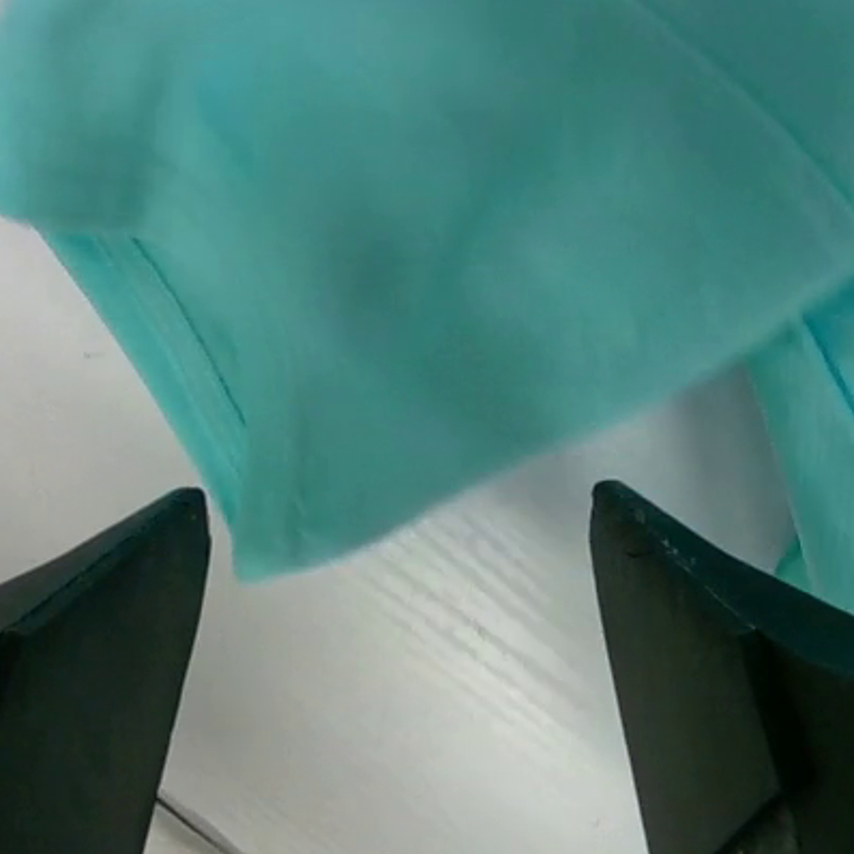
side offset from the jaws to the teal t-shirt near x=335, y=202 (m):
left: 0.012
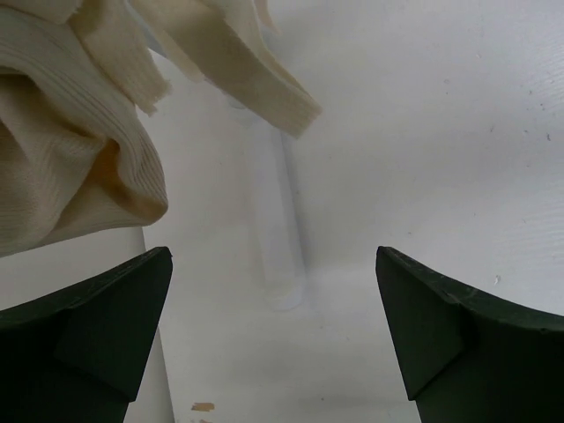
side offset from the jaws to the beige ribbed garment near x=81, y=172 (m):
left: 0.038
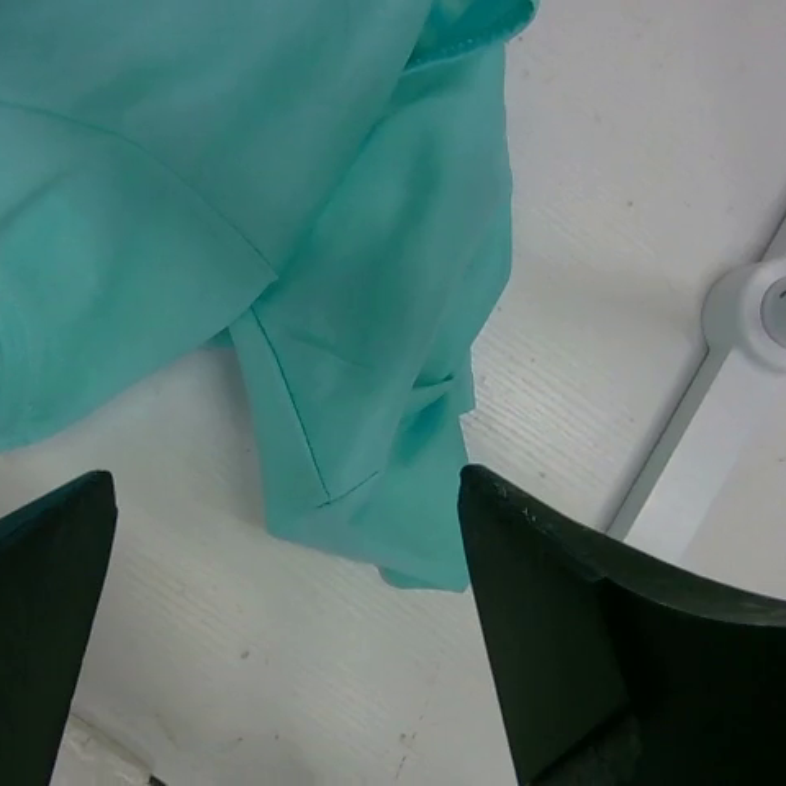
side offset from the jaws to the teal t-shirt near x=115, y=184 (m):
left: 0.067
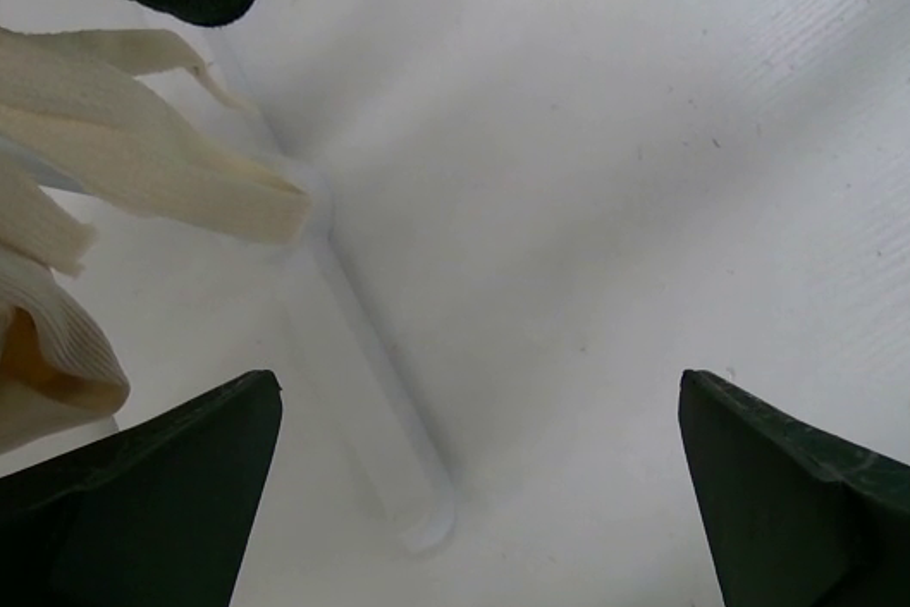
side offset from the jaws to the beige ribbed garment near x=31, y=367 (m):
left: 0.078
